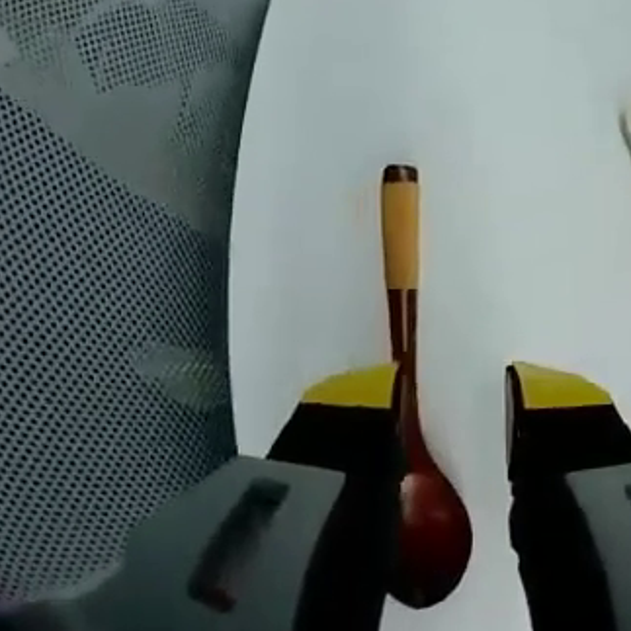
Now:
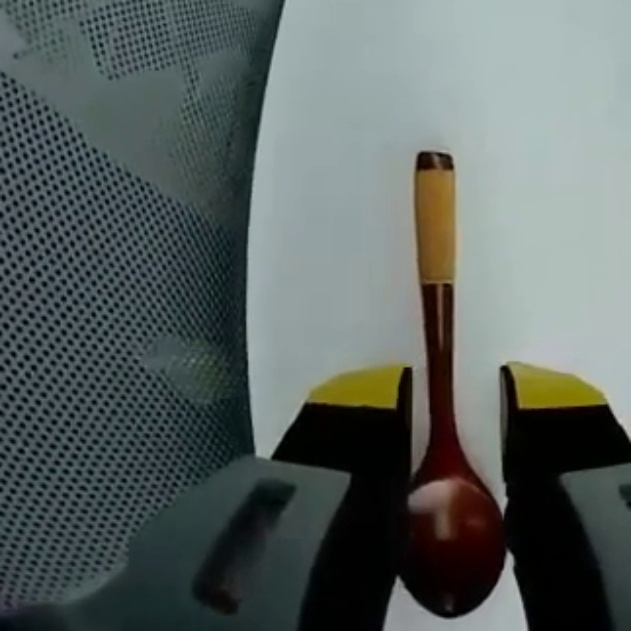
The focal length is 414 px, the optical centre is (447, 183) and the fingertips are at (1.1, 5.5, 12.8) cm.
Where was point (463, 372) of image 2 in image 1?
[427, 372]
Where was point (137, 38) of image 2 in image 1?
[129, 51]
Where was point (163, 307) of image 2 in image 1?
[151, 312]
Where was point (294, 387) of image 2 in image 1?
[272, 389]
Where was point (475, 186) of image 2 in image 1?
[441, 196]
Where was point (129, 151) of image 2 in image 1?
[120, 161]
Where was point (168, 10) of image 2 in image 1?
[158, 25]
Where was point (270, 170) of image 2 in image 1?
[250, 182]
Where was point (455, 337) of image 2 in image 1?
[418, 339]
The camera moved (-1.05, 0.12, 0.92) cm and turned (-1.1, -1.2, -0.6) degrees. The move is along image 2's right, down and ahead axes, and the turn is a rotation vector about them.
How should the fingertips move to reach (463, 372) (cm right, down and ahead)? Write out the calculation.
Match in image 1: (427, 372)
Lens distortion: too large to triangulate
Depth: about 14.1 cm
Right of the camera: about 0.6 cm
Down from the camera: about 7.0 cm
From the fingertips = (right, down, depth) - fingertips = (0.6, 7.0, 14.1) - (1.1, 5.5, 12.8) = (-0.5, 1.5, 1.3) cm
Is that point where the fingertips would close? maybe
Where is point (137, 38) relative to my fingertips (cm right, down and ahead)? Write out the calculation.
Match in image 1: (129, 51)
Lens distortion: too large to triangulate
Depth: about 14.6 cm
Right of the camera: about -14.7 cm
Down from the camera: about -6.9 cm
From the fingertips = (right, down, depth) - fingertips = (-14.7, -6.9, 14.6) - (1.1, 5.5, 12.8) = (-15.8, -12.4, 1.8) cm
Is that point where the fingertips would close? no
